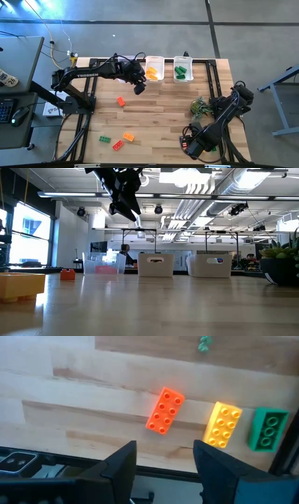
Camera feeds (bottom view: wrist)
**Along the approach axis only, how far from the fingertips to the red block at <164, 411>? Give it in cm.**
11.1 centimeters

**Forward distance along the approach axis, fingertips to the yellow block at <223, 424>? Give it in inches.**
4.0 inches

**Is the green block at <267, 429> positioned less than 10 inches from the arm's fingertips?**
yes

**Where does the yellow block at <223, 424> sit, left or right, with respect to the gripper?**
right

